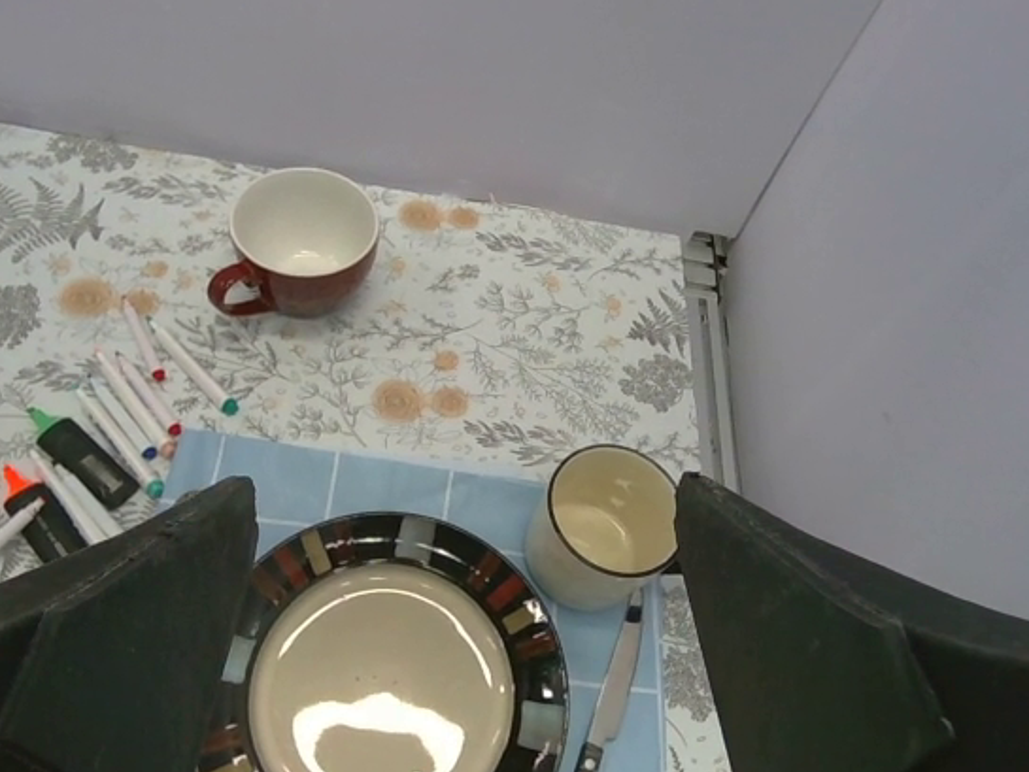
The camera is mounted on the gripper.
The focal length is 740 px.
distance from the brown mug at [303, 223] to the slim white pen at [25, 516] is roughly 29.1 centimetres
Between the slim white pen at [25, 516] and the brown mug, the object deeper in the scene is the brown mug.
